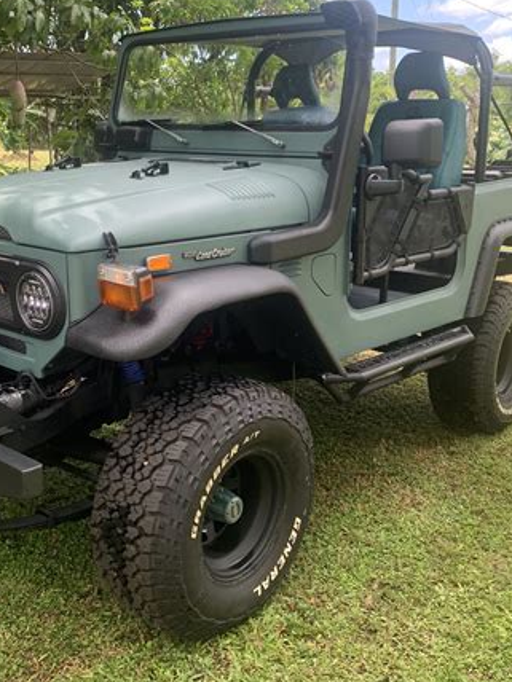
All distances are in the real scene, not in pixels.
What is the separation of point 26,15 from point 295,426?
111 inches

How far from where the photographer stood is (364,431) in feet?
14.7

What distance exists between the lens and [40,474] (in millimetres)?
2213

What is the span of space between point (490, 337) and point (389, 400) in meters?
0.96

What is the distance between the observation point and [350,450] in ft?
13.9

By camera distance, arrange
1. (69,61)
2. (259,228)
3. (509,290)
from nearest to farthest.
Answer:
(259,228)
(509,290)
(69,61)

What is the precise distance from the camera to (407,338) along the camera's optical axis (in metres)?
3.98

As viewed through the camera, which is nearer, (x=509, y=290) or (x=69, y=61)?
(x=509, y=290)

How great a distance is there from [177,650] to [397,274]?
233 centimetres

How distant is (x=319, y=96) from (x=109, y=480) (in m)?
1.93

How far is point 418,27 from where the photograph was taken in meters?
3.56

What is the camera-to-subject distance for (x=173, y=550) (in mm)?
2418

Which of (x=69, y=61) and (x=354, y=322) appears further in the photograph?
(x=69, y=61)

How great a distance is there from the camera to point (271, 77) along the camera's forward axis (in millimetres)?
3739

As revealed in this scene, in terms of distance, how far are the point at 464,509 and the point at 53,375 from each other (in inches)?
80.8

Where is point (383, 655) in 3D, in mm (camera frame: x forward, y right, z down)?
(2670, 421, 1046)

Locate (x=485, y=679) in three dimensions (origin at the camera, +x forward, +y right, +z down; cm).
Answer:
(260, 73, 108)

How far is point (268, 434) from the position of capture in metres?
2.74

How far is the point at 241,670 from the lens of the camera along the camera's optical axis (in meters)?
2.56

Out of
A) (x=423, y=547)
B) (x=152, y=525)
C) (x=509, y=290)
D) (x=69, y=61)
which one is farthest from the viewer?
(x=69, y=61)

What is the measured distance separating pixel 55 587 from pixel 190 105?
2271 millimetres

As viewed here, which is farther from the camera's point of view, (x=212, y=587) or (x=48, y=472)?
(x=48, y=472)

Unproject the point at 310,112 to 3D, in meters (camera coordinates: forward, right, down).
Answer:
(3.33, 0.23, -0.99)
